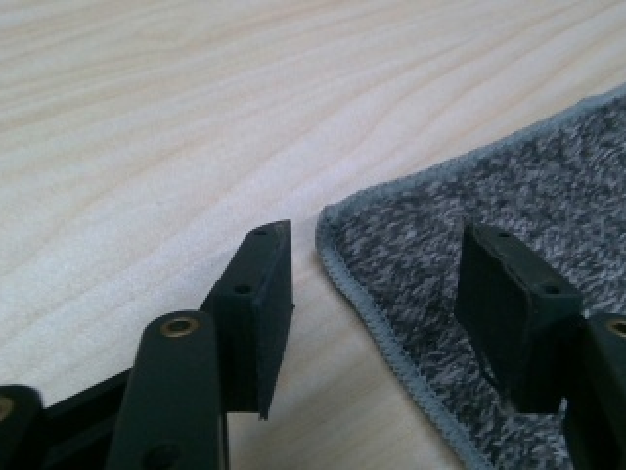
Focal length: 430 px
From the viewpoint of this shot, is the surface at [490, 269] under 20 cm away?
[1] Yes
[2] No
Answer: [1] Yes
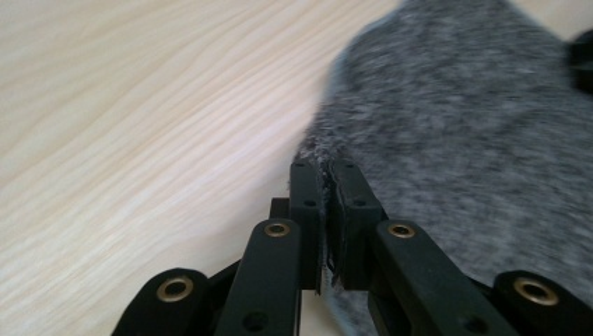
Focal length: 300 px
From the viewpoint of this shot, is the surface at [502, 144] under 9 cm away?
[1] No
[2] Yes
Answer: [1] No
